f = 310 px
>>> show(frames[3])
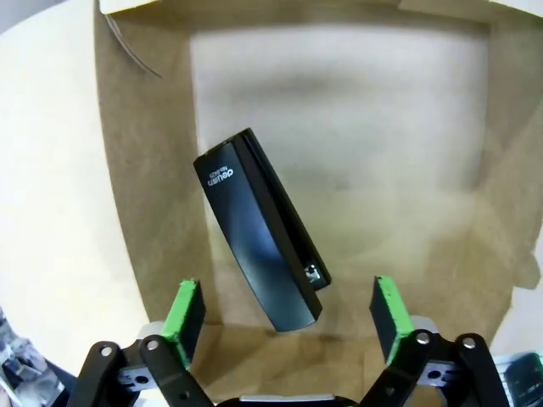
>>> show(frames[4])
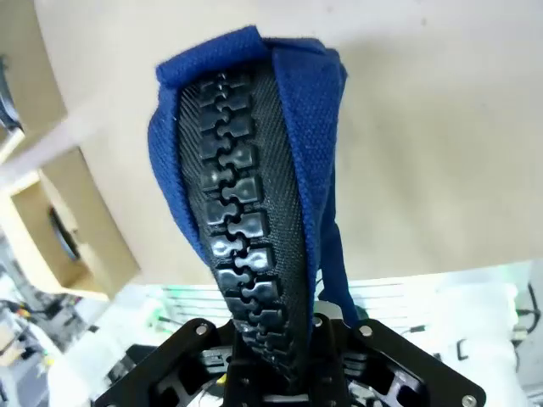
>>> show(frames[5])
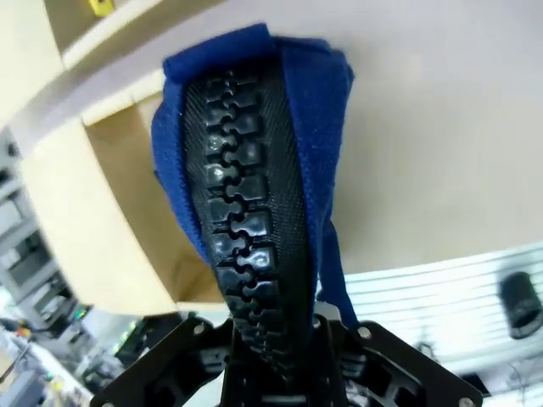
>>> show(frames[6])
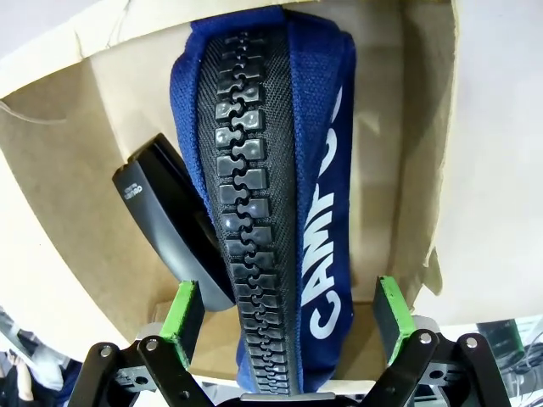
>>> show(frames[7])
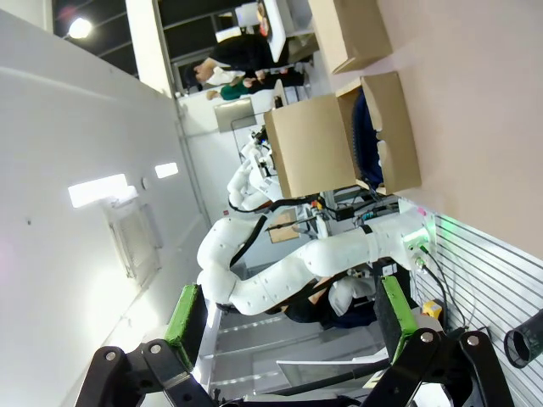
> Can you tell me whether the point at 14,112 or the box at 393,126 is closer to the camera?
the box at 393,126
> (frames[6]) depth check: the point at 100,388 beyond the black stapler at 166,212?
no
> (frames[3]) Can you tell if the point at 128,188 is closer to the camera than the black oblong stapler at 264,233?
yes
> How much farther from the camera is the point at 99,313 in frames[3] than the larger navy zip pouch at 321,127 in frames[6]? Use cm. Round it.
7 centimetres
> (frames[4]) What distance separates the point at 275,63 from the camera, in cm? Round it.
approximately 7 centimetres
